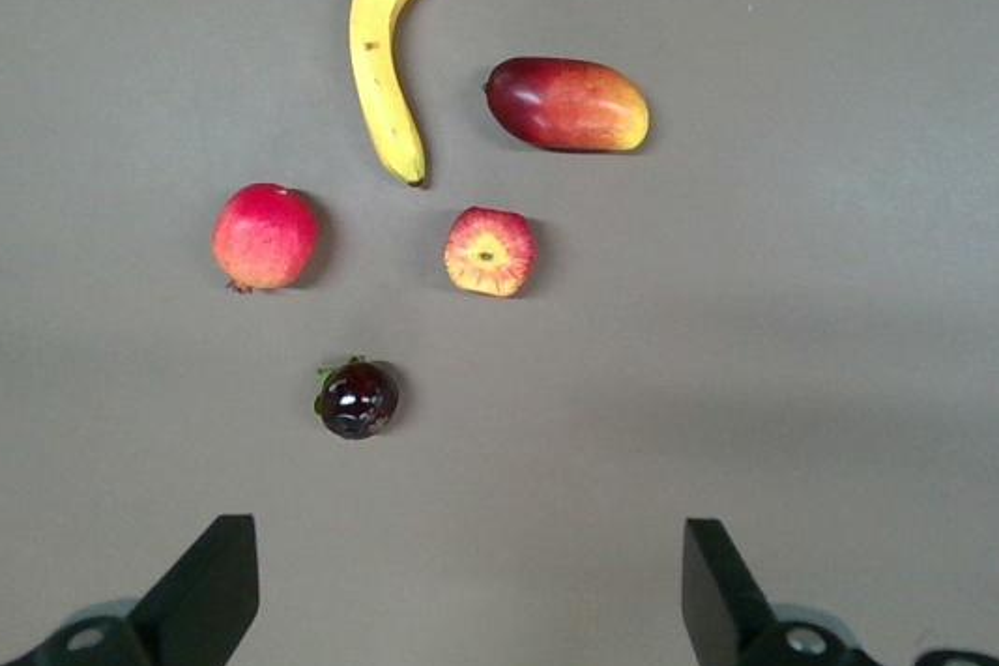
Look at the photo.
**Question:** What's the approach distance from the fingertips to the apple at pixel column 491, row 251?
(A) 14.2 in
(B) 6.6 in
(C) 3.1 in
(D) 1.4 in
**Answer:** A

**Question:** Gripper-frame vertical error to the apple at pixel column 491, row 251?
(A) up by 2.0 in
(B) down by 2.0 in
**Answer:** A

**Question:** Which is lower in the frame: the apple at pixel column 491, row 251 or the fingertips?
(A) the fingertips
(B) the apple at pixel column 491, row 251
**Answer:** A

